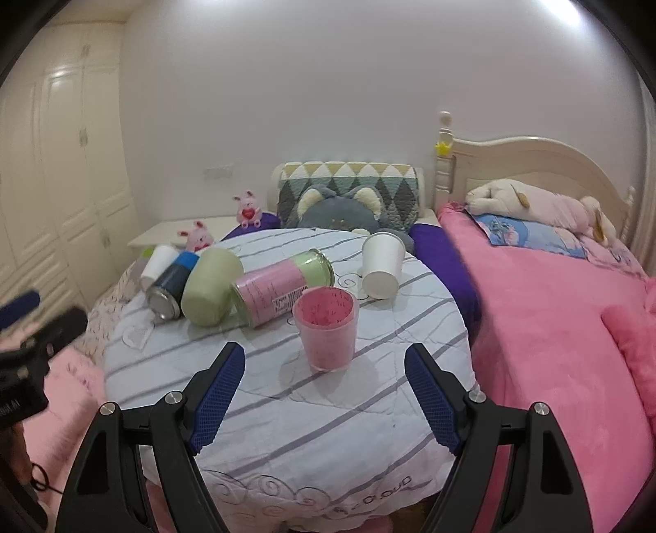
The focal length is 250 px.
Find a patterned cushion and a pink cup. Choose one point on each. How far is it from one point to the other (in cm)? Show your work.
Patterned cushion: at (395, 182), depth ≈ 103.7 cm
Pink cup: at (324, 313), depth ≈ 28.1 cm
Difference in the image plane ≈ 57.1 cm
Depth difference = 103.7 - 28.1 = 75.6 cm
Total distance = sqrt(difference in the image plane^2 + depth difference^2) = sqrt(57.1^2 + 75.6^2) = 94.7 cm
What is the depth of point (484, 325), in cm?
55.9
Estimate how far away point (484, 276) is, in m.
0.653
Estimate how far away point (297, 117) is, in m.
1.098
